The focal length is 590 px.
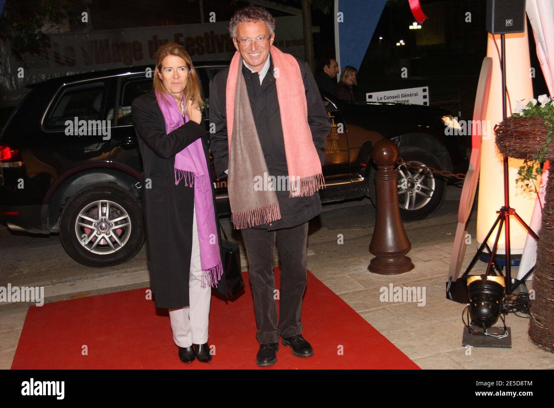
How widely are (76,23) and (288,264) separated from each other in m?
12.9

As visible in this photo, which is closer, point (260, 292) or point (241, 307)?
point (260, 292)

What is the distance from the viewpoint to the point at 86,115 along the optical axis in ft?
20.2

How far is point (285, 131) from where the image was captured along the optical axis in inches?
138

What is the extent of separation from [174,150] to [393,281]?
2496 millimetres

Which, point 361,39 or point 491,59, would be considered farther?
point 361,39

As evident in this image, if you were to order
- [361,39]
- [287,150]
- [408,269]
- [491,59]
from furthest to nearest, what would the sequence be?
[361,39] > [408,269] > [491,59] > [287,150]

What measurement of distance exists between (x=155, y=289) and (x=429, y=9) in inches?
2528

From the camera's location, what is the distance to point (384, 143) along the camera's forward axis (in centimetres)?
519

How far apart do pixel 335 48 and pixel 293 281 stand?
810 cm

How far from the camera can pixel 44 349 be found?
4293 mm

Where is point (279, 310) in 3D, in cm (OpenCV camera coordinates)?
(2, 70, 387)

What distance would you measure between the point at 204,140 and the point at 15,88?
12016mm

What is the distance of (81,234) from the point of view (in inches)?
240

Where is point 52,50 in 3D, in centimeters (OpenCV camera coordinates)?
(-526, -359, 1380)

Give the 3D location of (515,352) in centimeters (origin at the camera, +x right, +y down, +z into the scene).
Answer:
(150, 93, 372)

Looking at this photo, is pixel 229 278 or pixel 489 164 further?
pixel 489 164

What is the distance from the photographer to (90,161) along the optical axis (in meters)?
6.03

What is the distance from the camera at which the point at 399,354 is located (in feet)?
12.4

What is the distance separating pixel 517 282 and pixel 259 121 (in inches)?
91.2

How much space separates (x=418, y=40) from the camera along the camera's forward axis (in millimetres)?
65750

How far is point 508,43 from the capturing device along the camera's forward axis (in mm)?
4844

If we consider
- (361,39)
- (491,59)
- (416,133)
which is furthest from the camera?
(361,39)
